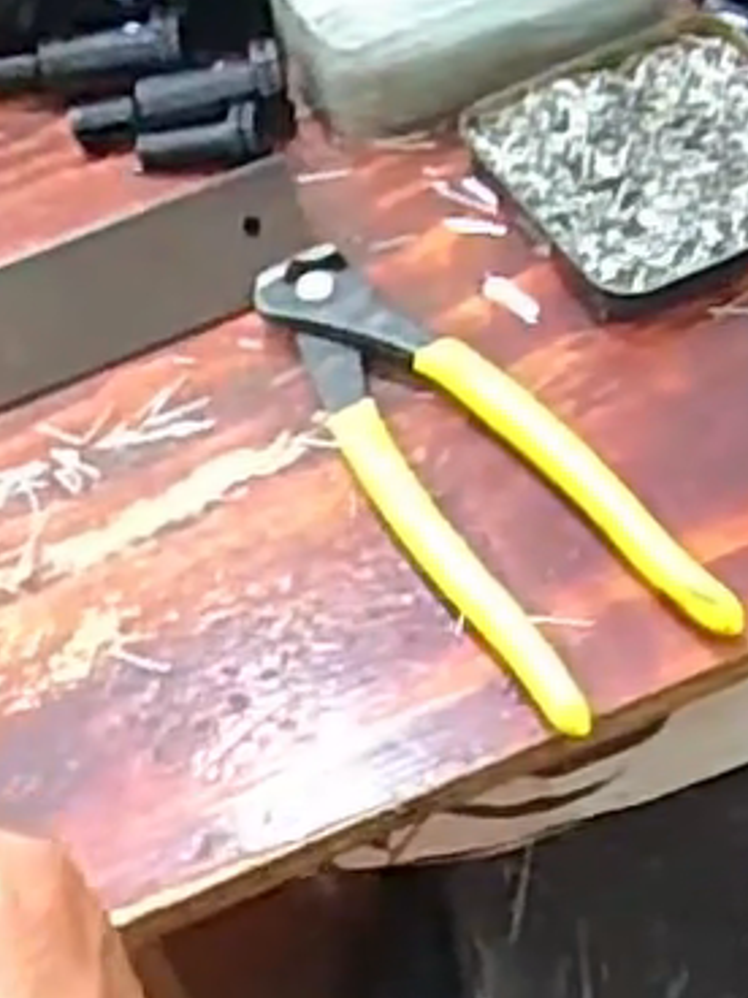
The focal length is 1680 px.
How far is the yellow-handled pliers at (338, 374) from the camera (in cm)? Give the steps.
Opposite edges: (331, 246), (712, 636)
True span parallel to the image plane ≈ 14.2 cm
Span in the image = √((712 − 331)² + (636 − 246)²) = 545 px
Distance = focal length × true span ÷ span in the image = 1680 × 14.2 ÷ 545 = 43.8 cm
